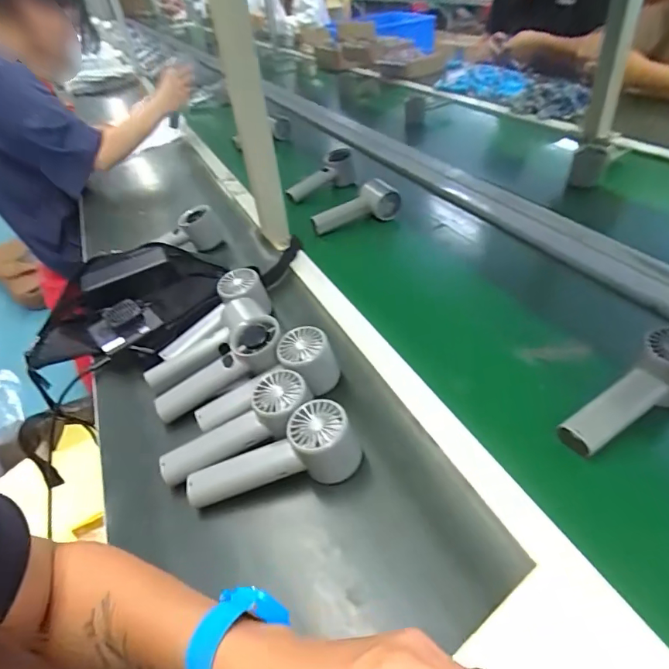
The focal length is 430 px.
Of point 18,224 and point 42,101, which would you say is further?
point 18,224

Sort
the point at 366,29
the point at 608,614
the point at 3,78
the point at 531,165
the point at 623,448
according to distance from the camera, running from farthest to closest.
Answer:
the point at 366,29, the point at 531,165, the point at 3,78, the point at 623,448, the point at 608,614

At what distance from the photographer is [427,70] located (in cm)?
170.6

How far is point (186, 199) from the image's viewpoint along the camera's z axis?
999mm

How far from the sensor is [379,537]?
0.360 meters

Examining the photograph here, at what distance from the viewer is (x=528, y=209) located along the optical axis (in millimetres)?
682

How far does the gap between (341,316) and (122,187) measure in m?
0.849

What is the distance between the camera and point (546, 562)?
0.318 meters

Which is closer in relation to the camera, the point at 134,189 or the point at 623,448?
the point at 623,448

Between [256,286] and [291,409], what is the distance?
0.215 m

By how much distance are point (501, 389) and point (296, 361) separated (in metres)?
0.215

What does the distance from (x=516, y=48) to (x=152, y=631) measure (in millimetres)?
1910

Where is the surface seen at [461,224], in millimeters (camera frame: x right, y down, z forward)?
(216, -186, 732)

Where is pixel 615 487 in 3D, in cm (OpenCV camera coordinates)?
(25.7, 14.0, 39.5)

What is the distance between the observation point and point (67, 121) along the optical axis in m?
1.007

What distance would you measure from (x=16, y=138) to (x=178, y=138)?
40.4 centimetres

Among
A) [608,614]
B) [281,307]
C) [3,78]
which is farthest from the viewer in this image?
[3,78]

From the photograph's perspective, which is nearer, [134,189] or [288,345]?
[288,345]

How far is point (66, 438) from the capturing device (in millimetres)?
881

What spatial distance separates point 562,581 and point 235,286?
45.0 cm

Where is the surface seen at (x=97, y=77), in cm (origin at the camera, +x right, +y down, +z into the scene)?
(-110.7, -120.1, 201.5)

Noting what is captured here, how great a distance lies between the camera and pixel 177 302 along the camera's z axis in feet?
2.074

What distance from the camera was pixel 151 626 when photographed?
0.243 metres
